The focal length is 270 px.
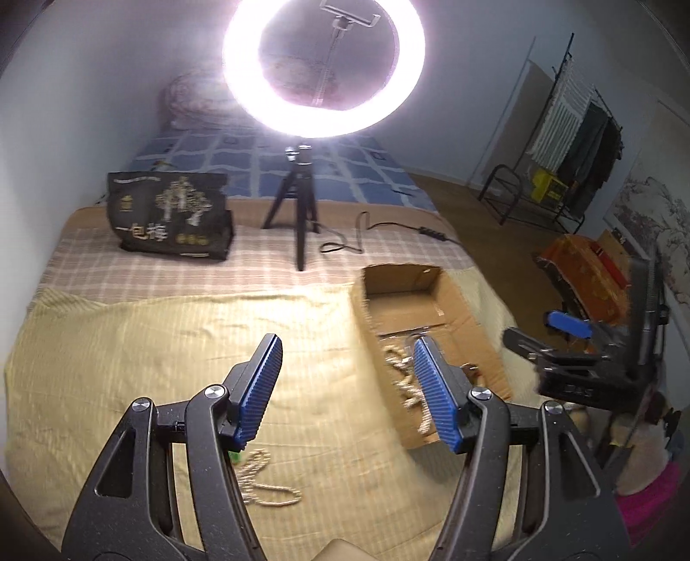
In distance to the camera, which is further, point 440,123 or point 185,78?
point 440,123

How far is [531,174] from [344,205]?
2115 mm

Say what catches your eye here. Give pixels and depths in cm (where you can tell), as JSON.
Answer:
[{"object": "black tripod", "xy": [298, 203], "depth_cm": 41.1}, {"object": "pearl necklace", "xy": [252, 476]}, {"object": "black printed bag", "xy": [170, 216], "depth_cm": 34.7}]

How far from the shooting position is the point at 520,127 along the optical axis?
1676mm

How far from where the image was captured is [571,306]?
1.224 metres

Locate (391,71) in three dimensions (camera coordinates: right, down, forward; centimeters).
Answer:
(6.3, -27.5, 28.5)

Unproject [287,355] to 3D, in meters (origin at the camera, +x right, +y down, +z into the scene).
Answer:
(-0.076, 0.109, 0.333)

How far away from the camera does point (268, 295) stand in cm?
38.3

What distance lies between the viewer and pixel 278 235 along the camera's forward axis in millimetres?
498

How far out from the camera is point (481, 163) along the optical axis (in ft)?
6.324

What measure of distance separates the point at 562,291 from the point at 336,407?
172.5cm

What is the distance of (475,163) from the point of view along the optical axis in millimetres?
1925

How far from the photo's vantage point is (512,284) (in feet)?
4.009

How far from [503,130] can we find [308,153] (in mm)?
2156

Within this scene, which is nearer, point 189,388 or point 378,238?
point 189,388

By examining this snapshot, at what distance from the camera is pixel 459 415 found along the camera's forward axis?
70 mm

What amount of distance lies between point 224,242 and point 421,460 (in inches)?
16.82

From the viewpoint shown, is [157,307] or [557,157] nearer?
[157,307]
